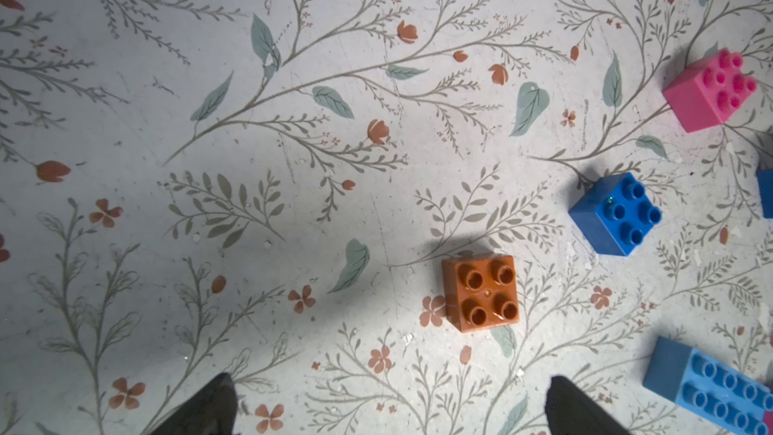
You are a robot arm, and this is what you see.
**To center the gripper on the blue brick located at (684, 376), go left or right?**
right

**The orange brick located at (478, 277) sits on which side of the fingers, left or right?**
I'd say right.

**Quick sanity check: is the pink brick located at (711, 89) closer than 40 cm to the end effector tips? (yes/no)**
Yes.

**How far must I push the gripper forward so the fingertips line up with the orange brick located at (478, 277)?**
I'd say 5.4 cm.

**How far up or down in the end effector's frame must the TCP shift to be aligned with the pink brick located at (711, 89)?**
You'd move 7.3 cm up.

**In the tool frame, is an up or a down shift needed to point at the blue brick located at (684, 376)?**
You'd move down.

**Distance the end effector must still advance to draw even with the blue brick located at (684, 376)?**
The blue brick located at (684, 376): 5.2 cm.

